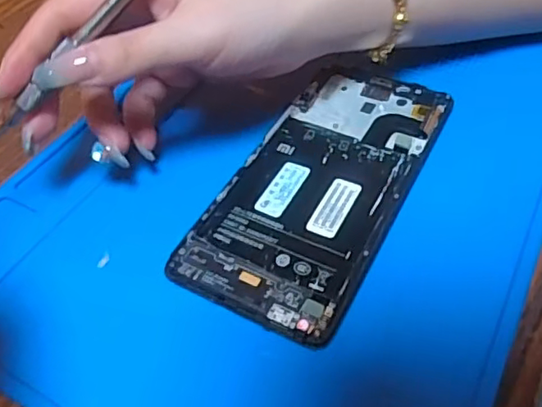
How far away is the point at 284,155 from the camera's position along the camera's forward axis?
0.913 ft

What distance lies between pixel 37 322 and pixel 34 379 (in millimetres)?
23

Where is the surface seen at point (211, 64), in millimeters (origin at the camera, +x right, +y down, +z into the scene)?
(-24, -57, 235)

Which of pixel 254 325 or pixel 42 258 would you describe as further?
pixel 42 258

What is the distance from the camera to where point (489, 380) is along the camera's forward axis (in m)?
0.204

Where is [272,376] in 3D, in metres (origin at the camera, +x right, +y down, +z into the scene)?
(0.001, 0.058, 0.214)

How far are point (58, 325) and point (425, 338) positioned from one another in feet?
0.448

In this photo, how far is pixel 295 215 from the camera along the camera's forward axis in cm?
25.4

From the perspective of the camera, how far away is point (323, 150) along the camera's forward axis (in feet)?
0.911

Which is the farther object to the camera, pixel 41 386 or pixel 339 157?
pixel 339 157

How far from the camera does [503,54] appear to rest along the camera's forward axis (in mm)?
320

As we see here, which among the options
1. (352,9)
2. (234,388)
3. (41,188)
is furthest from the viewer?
(41,188)

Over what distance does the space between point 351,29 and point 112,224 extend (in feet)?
0.456

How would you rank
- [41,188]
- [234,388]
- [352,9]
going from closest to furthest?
1. [234,388]
2. [352,9]
3. [41,188]

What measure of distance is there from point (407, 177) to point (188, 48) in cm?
11.0

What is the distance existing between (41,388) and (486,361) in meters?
0.154

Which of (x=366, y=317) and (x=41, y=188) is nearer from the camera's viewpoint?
(x=366, y=317)

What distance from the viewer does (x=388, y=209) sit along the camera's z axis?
0.249 metres

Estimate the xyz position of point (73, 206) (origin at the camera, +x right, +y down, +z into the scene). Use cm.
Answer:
(-9.1, 0.0, 27.7)

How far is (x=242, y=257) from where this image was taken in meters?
0.242

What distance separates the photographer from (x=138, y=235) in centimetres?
26.1

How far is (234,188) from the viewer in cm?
26.6

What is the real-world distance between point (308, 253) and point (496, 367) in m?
0.078
